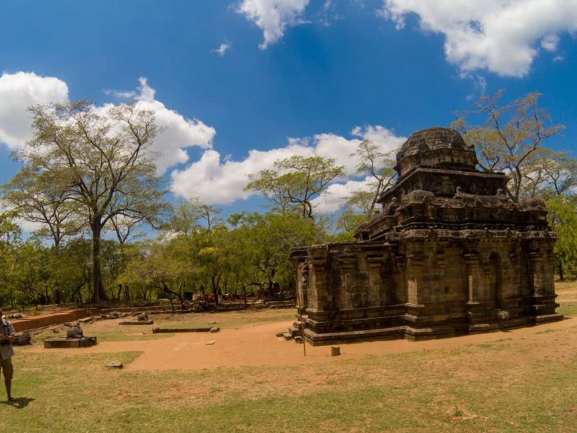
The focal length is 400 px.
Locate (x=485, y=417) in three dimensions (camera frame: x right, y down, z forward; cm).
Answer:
(296, 303, 607)

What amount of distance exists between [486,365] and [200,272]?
20914mm

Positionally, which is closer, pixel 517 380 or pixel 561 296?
pixel 517 380

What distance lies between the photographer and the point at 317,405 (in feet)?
22.3

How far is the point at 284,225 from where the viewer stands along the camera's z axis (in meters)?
29.7

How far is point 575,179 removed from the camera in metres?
41.1

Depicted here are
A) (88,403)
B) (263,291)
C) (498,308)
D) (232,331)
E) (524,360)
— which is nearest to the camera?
(88,403)

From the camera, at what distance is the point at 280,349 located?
41.5ft

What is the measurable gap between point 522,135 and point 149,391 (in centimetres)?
3262

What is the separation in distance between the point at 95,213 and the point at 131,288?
7.72 m

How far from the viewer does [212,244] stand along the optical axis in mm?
28052

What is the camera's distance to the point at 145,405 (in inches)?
278

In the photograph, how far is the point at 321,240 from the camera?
30951 millimetres

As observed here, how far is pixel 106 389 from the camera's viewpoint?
27.0 feet

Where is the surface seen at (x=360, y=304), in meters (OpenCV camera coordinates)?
(2.35, 2.89, 13.19)

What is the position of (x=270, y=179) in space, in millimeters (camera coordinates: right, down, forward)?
(-1725, -3436, 37549)

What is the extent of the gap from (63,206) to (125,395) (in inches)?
1178

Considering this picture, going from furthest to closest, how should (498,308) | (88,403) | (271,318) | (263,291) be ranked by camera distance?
1. (263,291)
2. (271,318)
3. (498,308)
4. (88,403)

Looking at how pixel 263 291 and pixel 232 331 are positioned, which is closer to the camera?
pixel 232 331

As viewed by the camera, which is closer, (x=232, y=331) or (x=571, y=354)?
(x=571, y=354)

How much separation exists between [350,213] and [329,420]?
33851mm

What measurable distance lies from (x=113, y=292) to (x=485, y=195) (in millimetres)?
37186

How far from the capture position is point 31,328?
60.9 feet
